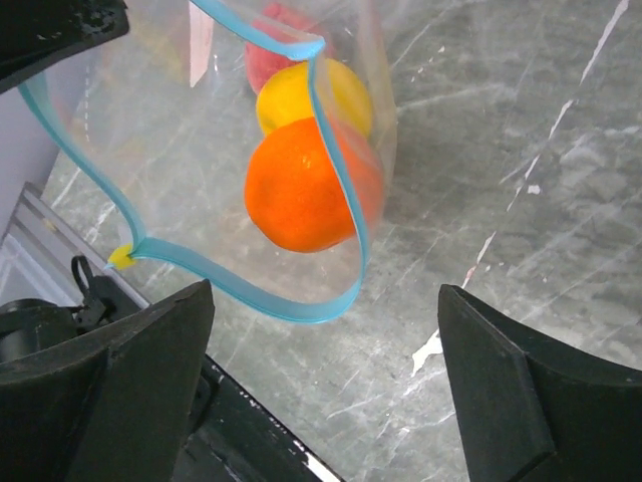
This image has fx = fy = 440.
Question: distance the orange fruit at (301, 186) and the spot at pixel (168, 218)
Answer: About 0.28 m

Question: When you look at this photo, can you tell me which of the two, the strip at (251, 292) or the spot at pixel (390, 121), is positioned farther away from the camera that took it?
Answer: The spot at pixel (390, 121)

Question: Which of the orange fruit at (301, 186) and the spot at pixel (194, 418) is at the greater distance from the camera?
Answer: The spot at pixel (194, 418)

Question: camera to the spot at pixel (435, 413) distance pls
Answer: About 0.30 m

Question: If I'm looking through this camera, how far away is the spot at pixel (474, 241)?
Answer: About 0.30 m

Question: Could you estimate how far the spot at pixel (168, 218) is from the camera?
Answer: About 0.45 m

Question: What's the z-distance of the spot at pixel (549, 60) from the camera?
Answer: About 0.29 m

Question: What's the depth of the spot at pixel (543, 320) in this frame?
Answer: About 0.27 m

